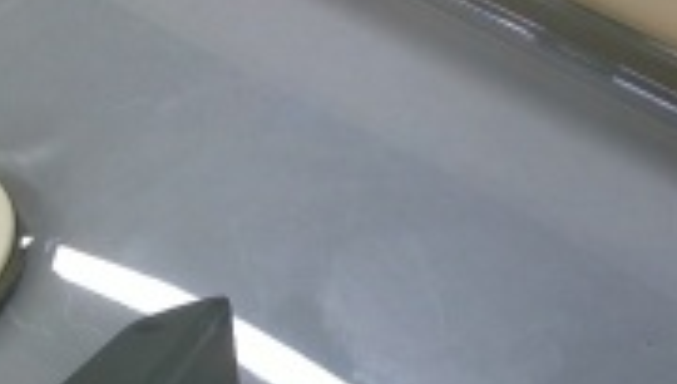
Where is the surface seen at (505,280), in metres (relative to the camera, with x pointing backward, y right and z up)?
(-0.117, 0.025, -0.013)

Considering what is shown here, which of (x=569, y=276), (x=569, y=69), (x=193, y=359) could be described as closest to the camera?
(x=193, y=359)

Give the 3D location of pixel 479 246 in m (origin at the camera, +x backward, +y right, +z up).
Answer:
(-0.121, 0.021, -0.008)

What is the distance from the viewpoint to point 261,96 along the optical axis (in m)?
0.146

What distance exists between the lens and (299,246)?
12.6cm

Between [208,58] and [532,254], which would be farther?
[208,58]

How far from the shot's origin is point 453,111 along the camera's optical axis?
0.139 m

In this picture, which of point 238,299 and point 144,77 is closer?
point 238,299

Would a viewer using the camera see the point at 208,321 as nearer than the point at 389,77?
Yes

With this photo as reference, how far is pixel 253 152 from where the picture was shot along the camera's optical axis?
139 millimetres

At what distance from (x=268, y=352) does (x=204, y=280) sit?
1.6 centimetres

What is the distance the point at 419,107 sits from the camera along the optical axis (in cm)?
14.0

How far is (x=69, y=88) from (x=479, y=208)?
0.247 ft

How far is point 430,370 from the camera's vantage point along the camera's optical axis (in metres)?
0.110

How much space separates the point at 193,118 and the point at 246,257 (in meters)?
0.031

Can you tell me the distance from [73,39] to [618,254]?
10.5 cm

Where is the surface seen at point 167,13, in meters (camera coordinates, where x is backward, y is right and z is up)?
(-0.162, -0.030, 0.032)

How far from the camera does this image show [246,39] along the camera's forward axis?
155 mm

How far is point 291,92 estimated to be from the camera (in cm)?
14.6

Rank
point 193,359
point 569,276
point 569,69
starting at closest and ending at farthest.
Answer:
point 193,359
point 569,276
point 569,69

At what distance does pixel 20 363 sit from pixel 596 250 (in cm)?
8.3

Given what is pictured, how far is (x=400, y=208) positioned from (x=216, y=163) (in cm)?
3.1

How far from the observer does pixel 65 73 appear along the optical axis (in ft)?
0.510
